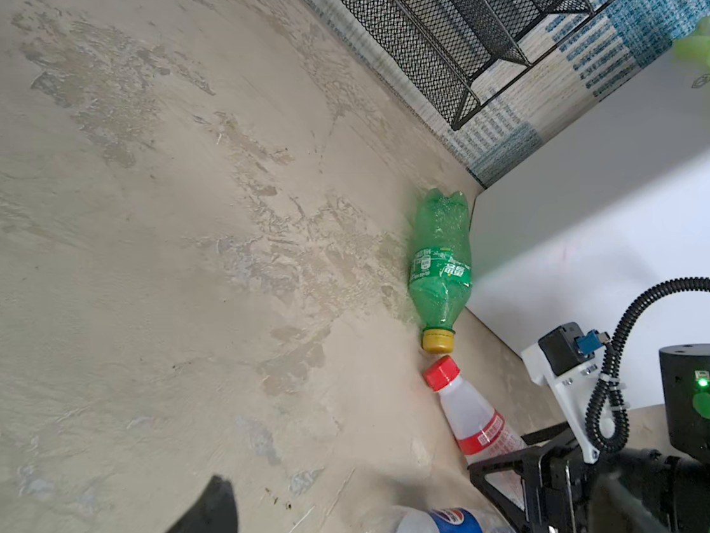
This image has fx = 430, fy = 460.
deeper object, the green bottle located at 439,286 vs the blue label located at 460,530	The green bottle
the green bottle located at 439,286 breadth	6.0 centimeters
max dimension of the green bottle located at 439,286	15.9 centimeters
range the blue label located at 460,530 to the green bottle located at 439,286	19.0 centimeters
